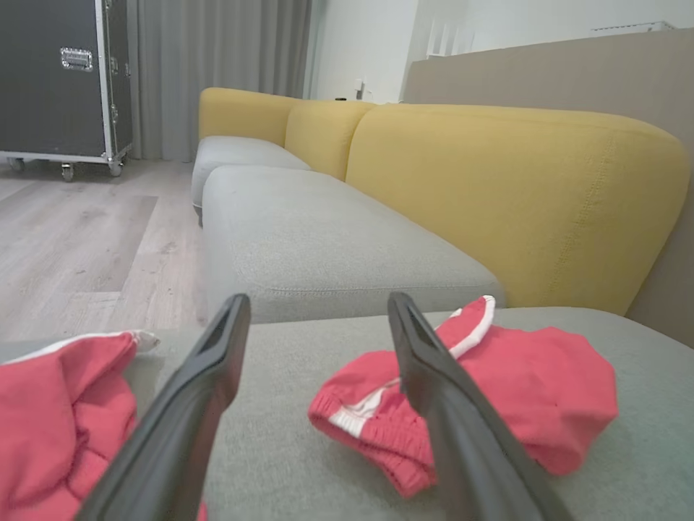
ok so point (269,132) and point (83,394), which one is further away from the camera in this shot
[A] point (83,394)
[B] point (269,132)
[B]

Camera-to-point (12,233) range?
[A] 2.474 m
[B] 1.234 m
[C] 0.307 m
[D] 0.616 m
[B]

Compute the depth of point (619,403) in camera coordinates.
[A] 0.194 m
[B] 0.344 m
[B]

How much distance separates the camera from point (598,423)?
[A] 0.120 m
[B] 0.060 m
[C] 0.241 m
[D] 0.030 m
[C]

